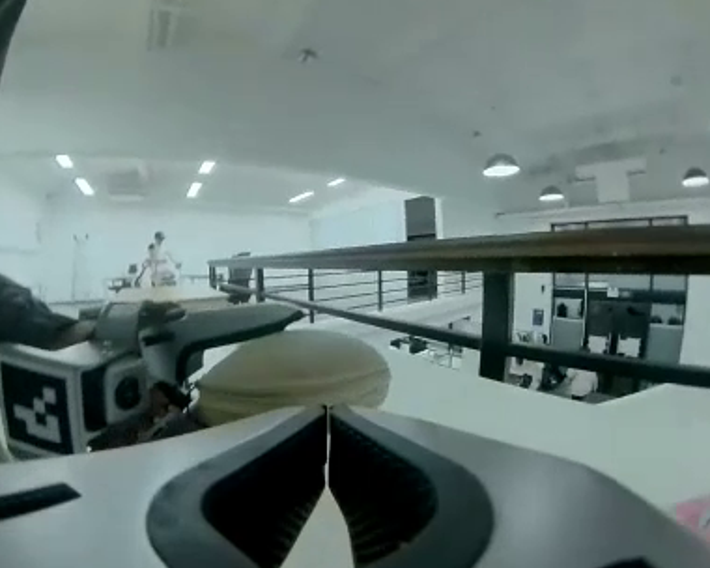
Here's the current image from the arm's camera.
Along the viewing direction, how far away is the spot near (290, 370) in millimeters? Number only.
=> 156
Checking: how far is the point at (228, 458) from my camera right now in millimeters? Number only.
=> 66
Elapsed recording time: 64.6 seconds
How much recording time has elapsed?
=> The elapsed recording time is 64.6 seconds.
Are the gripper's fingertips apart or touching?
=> Touching; it's closed
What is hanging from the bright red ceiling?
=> The ceiling is white, not red
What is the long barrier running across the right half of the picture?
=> A metal railing
